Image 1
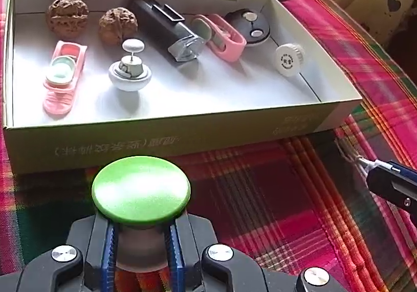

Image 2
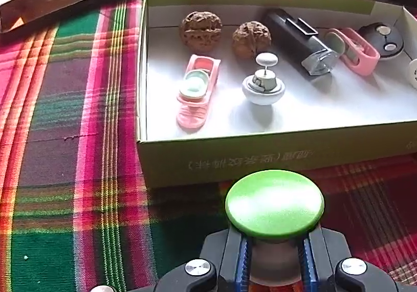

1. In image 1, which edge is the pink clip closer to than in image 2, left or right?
left
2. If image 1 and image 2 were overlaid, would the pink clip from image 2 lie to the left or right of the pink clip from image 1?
right
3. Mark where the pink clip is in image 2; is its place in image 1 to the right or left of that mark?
left
